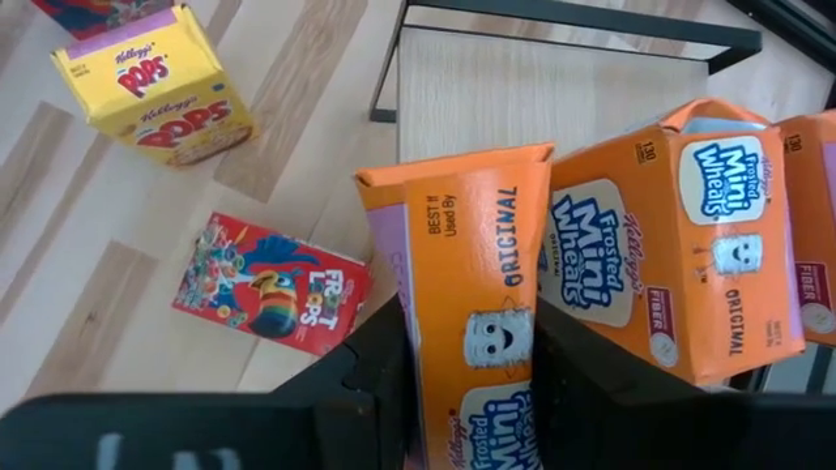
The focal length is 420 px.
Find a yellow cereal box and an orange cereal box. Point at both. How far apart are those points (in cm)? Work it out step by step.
Yellow cereal box: pixel (144, 73), depth ≈ 21.7 cm
Orange cereal box: pixel (807, 131), depth ≈ 12.8 cm
Difference in the image plane ≈ 26.8 cm
Depth difference = 21.7 - 12.8 = 8.9 cm
Distance = √(difference in the image plane² + depth difference²) = √(26.8² + 8.9²) = 28.2 cm
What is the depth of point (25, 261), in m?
0.309
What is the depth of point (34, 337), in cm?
30.8
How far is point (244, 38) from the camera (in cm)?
34.5
